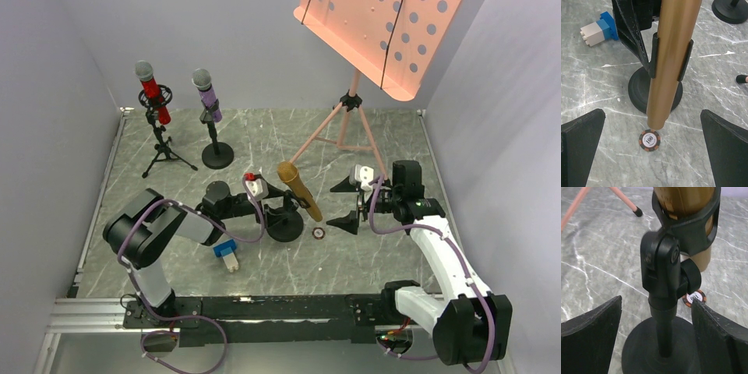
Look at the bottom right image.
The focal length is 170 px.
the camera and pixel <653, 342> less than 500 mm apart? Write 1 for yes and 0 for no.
1
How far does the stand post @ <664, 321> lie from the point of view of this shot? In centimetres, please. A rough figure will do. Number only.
14
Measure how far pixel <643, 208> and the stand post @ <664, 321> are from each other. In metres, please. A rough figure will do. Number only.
0.43
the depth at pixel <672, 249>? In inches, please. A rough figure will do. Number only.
4
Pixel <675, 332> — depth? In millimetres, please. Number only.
238
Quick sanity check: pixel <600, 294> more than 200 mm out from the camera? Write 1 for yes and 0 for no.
1
